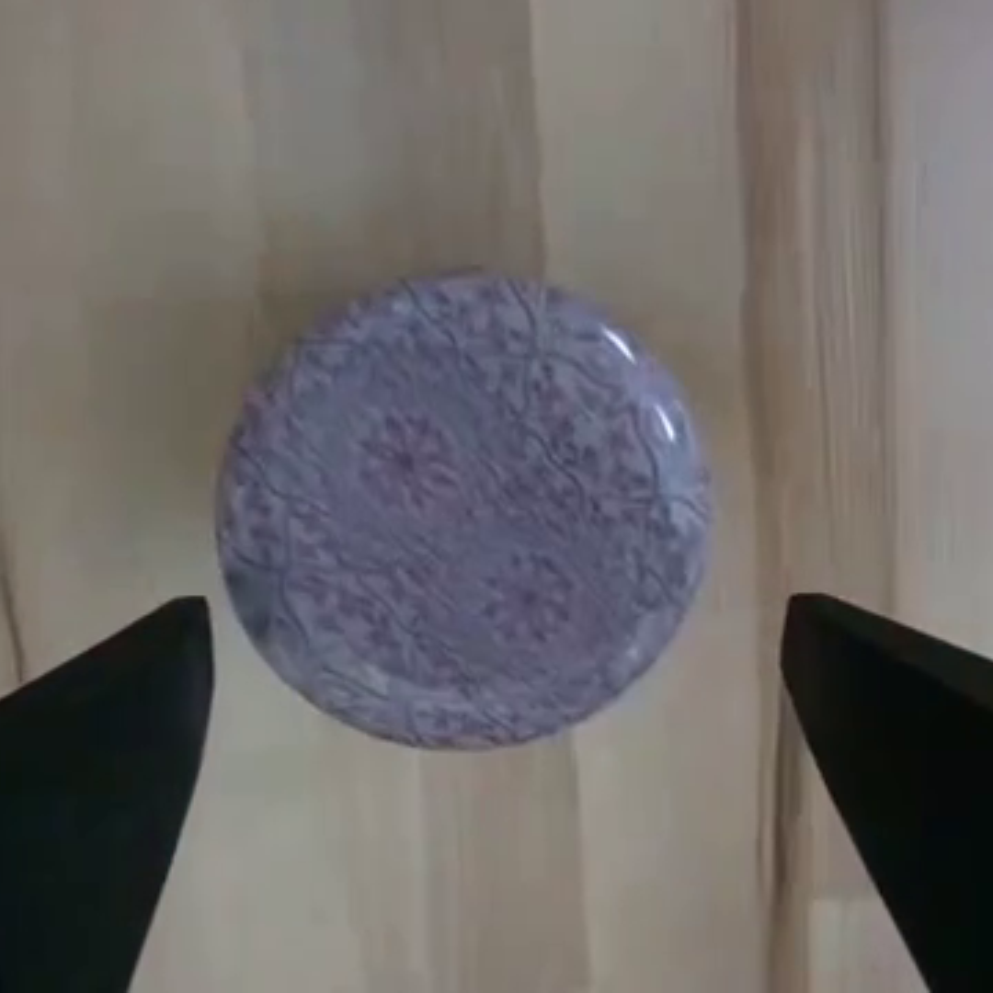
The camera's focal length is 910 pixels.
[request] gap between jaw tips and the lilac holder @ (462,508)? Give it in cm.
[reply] approximately 2 cm
